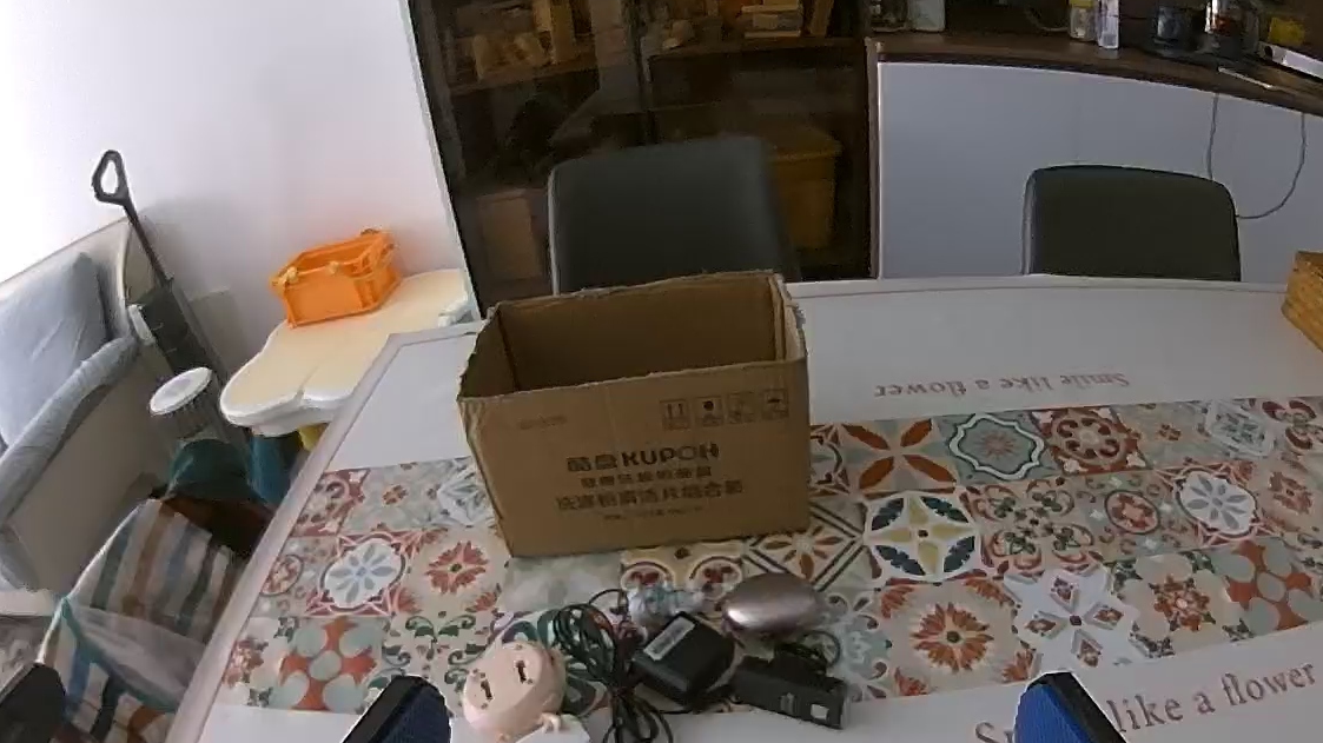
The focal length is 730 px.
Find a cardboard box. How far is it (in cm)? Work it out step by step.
Pixel: (639, 416)
Edges: (466, 433), (807, 397)
Size in the image = sqrt((807 - 466)^2 + (433 - 397)^2) = 343 px
Actual size: about 22.5 cm
Depth = focal length * actual size / size in the image = 730 * 22.5 / 343 = 47.9 cm
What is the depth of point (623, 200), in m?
1.098
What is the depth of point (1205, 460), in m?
0.567
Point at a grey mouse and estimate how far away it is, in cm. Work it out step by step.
Pixel: (769, 606)
Edges: (721, 604), (822, 604)
Size in the image = 822 - 721 = 101 px
Actual size: about 6.6 cm
Depth = focal length * actual size / size in the image = 730 * 6.6 / 101 = 47.7 cm
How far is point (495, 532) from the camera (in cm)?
57.6
